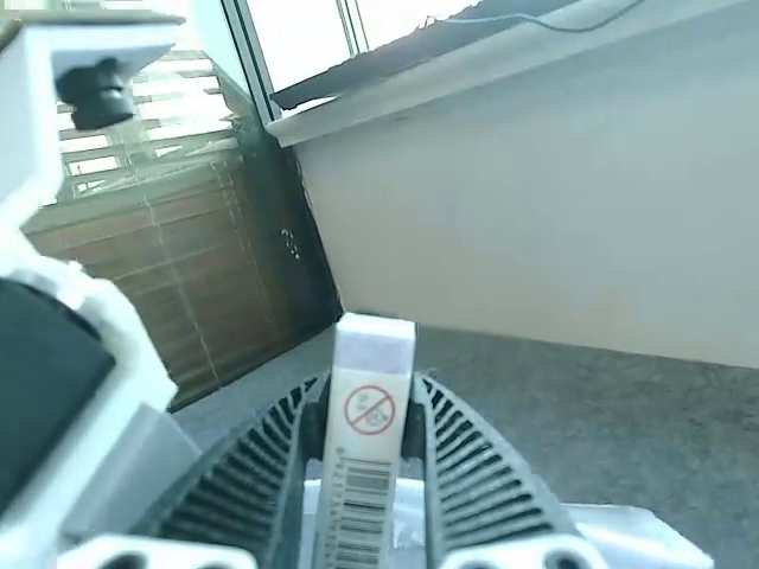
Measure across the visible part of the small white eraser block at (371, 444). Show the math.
Actual size ≈ 1.6 cm
Edge pixels: (325, 440), (401, 447)
Apparent size = sqrt((401 - 325)^2 + (447 - 440)^2) = 76 px
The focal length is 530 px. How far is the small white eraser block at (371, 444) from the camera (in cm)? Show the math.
Distance = focal length * actual size / apparent size = 530 * 1.6 / 76 = 11.2 cm
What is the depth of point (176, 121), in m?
0.629
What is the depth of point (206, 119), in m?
0.649
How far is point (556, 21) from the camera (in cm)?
34.7
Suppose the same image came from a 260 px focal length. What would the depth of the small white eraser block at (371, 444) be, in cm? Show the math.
Distance = focal length * actual size / apparent size = 260 * 1.6 / 76 = 5.5 cm
